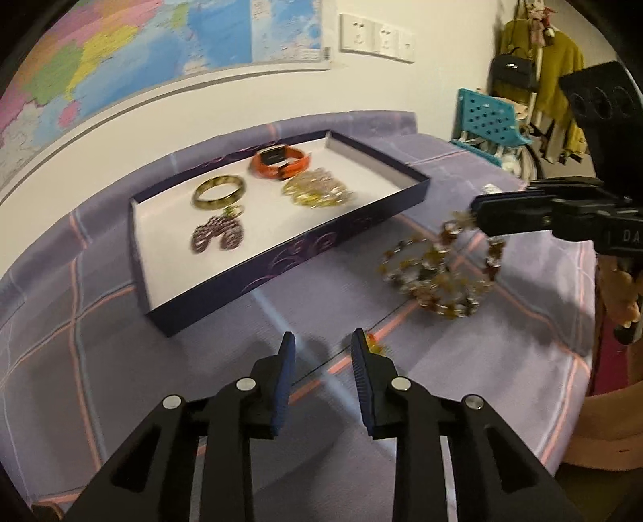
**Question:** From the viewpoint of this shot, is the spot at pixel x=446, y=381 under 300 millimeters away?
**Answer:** Yes

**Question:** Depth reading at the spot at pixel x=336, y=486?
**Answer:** 93 millimeters

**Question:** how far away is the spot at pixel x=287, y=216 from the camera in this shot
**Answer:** 232 millimeters

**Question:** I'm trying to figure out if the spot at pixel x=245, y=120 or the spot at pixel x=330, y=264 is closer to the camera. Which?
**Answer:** The spot at pixel x=330, y=264

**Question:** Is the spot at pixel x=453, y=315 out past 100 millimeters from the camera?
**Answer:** Yes

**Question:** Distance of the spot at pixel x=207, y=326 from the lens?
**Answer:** 155 millimeters

